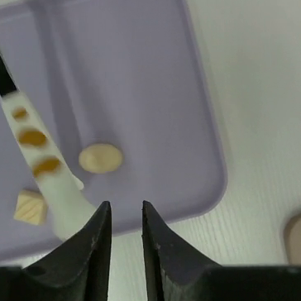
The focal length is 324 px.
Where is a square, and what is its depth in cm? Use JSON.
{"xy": [31, 206], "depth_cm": 28.3}
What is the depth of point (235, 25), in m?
0.292
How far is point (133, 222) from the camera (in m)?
0.295
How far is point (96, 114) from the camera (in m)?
0.294
